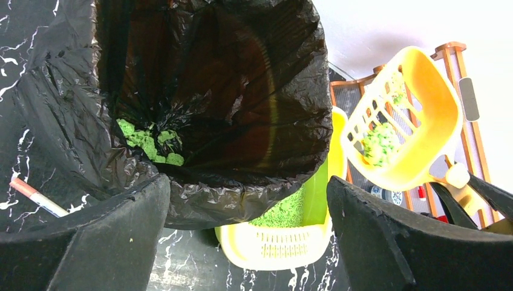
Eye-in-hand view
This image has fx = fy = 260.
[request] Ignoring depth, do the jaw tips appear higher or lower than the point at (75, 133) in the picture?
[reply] The jaw tips are lower in the picture.
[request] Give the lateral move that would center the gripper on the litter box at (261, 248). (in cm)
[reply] 1.9 cm right or so.
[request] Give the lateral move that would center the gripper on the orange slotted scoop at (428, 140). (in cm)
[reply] 17.1 cm right or so.
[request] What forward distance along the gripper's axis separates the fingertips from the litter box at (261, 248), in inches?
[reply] About 3.2 in.
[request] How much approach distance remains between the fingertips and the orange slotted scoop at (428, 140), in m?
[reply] Something like 0.082 m.
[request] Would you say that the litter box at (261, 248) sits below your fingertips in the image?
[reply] Yes.
